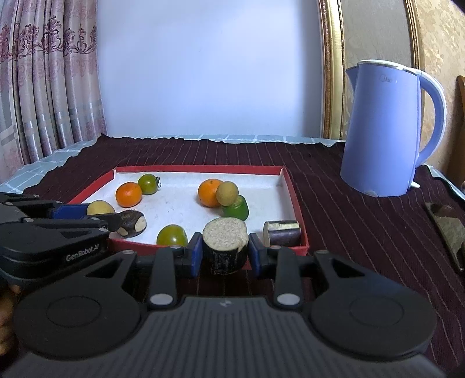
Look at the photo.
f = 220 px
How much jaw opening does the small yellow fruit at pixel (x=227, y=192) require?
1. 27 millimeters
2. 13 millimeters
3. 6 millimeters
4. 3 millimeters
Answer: 1. 27 millimeters
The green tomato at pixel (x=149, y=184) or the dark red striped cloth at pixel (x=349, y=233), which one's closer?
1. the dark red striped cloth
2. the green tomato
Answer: 1. the dark red striped cloth
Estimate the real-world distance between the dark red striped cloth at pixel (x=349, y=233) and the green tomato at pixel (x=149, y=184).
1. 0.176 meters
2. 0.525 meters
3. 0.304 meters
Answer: 3. 0.304 meters
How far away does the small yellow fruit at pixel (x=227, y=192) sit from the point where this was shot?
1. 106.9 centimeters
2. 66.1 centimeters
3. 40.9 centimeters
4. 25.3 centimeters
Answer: 4. 25.3 centimeters
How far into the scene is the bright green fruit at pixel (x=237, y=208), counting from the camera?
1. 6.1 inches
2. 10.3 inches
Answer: 2. 10.3 inches
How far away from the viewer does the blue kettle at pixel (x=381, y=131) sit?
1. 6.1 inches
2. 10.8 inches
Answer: 2. 10.8 inches
